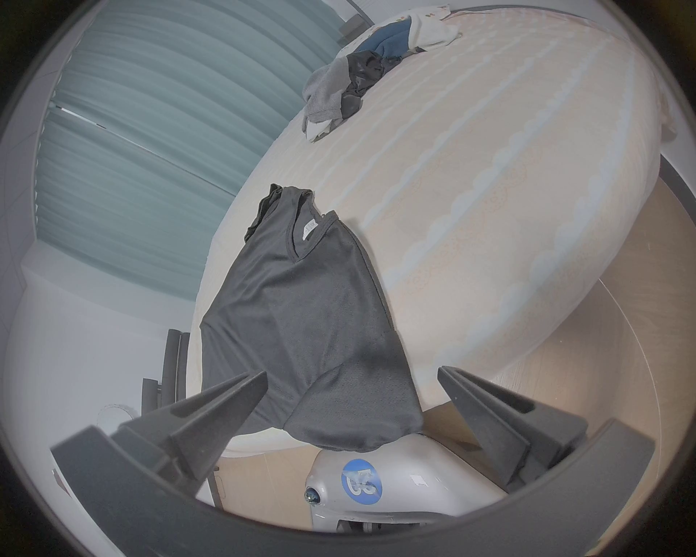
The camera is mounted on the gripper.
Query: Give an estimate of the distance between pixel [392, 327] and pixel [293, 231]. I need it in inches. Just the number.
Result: 9.0
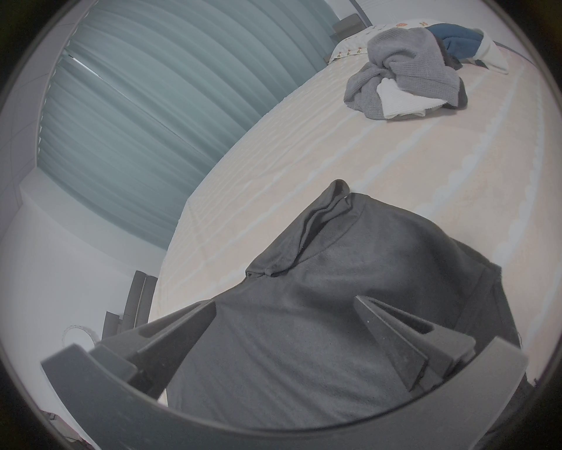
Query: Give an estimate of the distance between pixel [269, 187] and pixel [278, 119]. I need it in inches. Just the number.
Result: 17.6
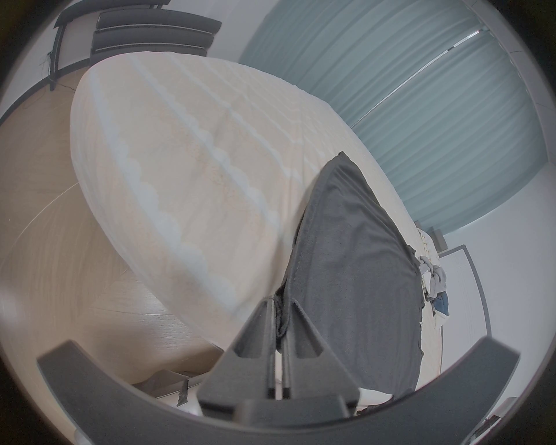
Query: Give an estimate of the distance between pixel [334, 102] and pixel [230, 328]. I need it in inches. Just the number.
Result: 71.5
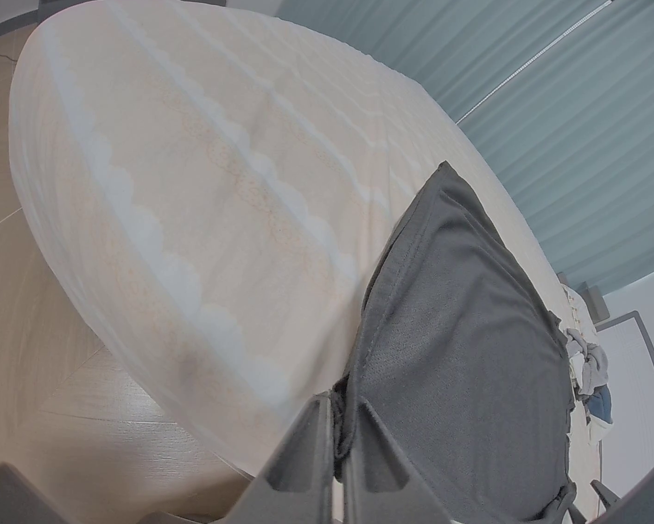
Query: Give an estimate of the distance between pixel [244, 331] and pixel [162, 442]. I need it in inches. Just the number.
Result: 17.9
